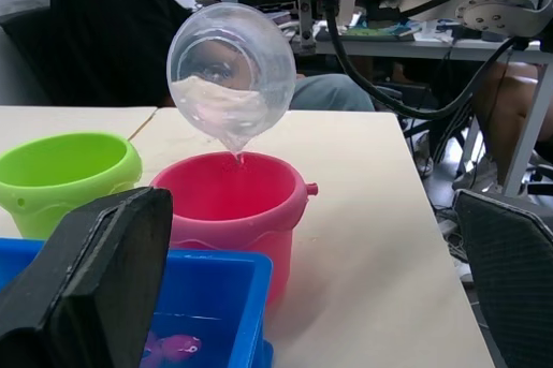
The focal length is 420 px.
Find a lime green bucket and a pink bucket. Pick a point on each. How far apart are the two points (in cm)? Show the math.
Lime green bucket: pixel (44, 178), depth: about 36.9 cm
Pink bucket: pixel (246, 205), depth: about 34.7 cm
Difference across the image: about 18.2 cm
Depth difference = 36.9 - 34.7 = 2.2 cm
Straight-line distance = sqrt(difference across the image^2 + depth difference^2) = sqrt(18.2^2 + 2.2^2) = 18.3 cm
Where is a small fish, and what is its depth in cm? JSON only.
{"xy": [175, 348], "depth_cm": 27.3}
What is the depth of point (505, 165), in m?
1.277
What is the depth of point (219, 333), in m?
0.271
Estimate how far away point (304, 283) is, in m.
0.344
